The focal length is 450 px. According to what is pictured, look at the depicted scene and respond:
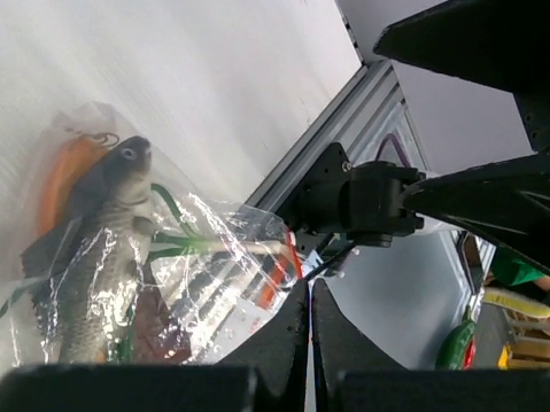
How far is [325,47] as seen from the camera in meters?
0.597

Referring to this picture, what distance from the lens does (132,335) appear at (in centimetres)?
36.2

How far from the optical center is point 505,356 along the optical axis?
3378mm

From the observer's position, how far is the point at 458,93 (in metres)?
0.682

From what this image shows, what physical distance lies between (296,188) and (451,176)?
39.9 centimetres

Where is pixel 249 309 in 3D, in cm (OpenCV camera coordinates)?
(-2.7, 10.9, 47.6)

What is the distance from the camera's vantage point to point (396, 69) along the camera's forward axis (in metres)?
0.712

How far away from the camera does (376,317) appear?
661 mm

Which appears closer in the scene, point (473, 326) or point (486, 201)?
point (486, 201)

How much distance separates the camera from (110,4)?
39.2 centimetres

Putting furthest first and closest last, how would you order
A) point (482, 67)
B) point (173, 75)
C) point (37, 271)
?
1. point (173, 75)
2. point (37, 271)
3. point (482, 67)

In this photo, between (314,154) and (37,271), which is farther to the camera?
(314,154)

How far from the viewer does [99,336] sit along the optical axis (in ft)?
1.094

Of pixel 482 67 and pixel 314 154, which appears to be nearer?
pixel 482 67

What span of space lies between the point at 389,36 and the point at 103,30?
28.2 centimetres

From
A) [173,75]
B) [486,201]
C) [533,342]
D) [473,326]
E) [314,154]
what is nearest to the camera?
[486,201]

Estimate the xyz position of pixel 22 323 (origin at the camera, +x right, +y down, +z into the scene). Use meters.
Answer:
(-0.172, 0.080, 0.315)

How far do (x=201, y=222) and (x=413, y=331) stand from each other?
480mm

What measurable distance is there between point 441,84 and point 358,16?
163 millimetres

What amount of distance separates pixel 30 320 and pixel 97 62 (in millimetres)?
207

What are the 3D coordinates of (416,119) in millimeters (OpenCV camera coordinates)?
(240, -148, 752)

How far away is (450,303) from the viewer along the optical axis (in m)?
0.857

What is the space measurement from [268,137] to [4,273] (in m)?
0.293
